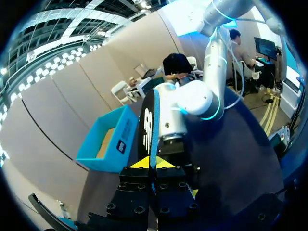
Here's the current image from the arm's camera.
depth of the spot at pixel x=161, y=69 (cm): 182
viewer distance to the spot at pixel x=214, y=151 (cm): 31
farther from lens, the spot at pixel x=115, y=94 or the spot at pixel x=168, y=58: spot at pixel x=115, y=94
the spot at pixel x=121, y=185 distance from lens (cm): 7
